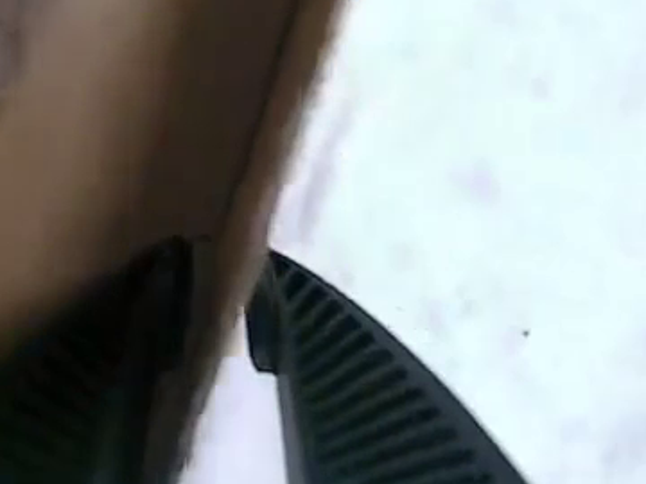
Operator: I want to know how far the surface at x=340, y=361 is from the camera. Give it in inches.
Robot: 4.3in
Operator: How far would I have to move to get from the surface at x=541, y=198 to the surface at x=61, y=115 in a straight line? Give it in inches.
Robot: 3.7in
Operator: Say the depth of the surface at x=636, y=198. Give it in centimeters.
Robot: 15.9cm
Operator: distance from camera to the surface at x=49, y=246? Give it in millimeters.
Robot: 156mm
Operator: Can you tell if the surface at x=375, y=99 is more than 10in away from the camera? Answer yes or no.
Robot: no
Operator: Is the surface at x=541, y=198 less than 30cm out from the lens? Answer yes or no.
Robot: yes
